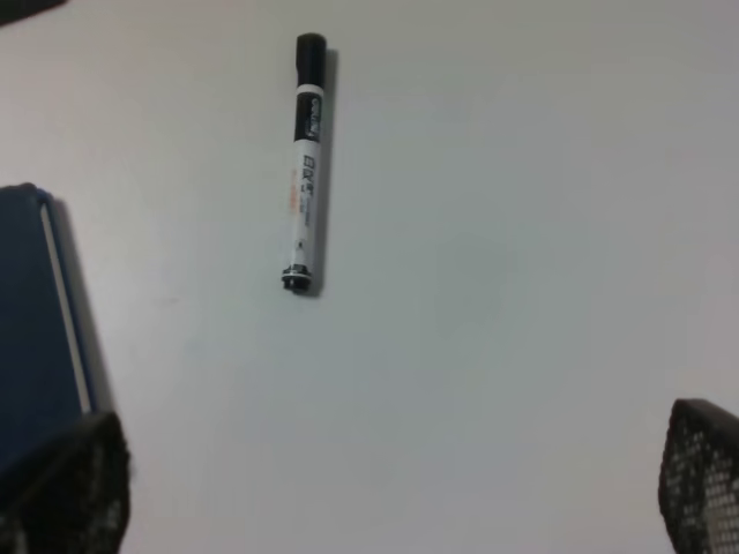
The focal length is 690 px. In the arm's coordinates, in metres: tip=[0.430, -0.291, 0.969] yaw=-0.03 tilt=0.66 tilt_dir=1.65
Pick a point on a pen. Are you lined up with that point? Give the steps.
Pen: pixel (312, 45)
Going straight down, the gripper lands at: (415, 463)
Offset right in the image ≈ -0.049 m
Offset up in the image ≈ 0.221 m
Image right, in the arm's axes = (cos(yaw), sin(yaw)) = (cos(-0.03), sin(-0.03)) = (1.000, -0.030)
Image up, in the arm's axes = (-sin(yaw), cos(yaw)) = (0.030, 1.000)
Move = offset right × image right + offset up × image up = -0.049 × (1.000, -0.030) + 0.221 × (0.030, 1.000) = (-0.042, 0.222) m
New position = tip + move = (0.430, -0.291) + (-0.042, 0.222) = (0.388, -0.069) m
Distance to move = √((-0.042)² + 0.222²) = 0.226 m
Lined up (within 0.02 m)? 0.226 ≥ 0.02, so no
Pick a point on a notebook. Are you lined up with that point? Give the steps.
Notebook: pixel (44, 380)
Going straight down, the gripper lands at: (415, 463)
Offset right in the image ≈ -0.178 m
Offset up in the image ≈ 0.042 m
Image right, in the arm's axes = (cos(yaw), sin(yaw)) = (cos(-0.03), sin(-0.03)) = (1.000, -0.030)
Image up, in the arm's axes = (-sin(yaw), cos(yaw)) = (0.030, 1.000)
Move = offset right × image right + offset up × image up = -0.178 × (1.000, -0.030) + 0.042 × (0.030, 1.000) = (-0.177, 0.047) m
New position = tip + move = (0.430, -0.291) + (-0.177, 0.047) = (0.253, -0.244) m
Distance to move = √((-0.177)² + 0.047²) = 0.183 m
Lined up (within 0.02 m)? 0.183 ≥ 0.02, so no
